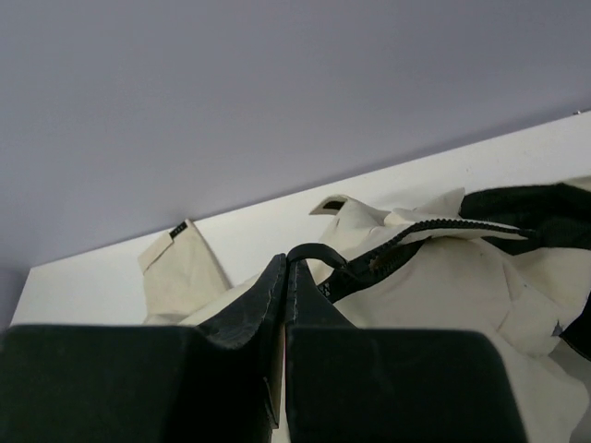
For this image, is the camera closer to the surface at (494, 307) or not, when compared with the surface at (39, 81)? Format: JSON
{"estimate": true}
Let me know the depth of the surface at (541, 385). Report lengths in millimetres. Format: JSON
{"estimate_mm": 298}
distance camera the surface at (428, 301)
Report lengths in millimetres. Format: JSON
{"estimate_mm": 307}
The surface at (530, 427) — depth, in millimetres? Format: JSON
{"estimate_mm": 289}
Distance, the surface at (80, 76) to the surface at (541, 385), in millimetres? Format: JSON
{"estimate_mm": 520}
